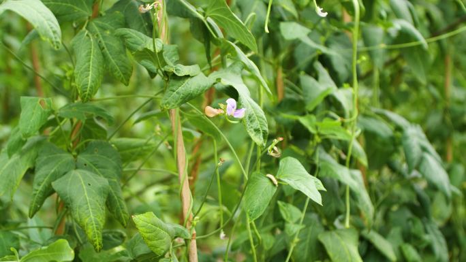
(1) Please tell me how long the small green leaflet at (x=107, y=170) is. A rough figure will do.
Solution: 0.09 m
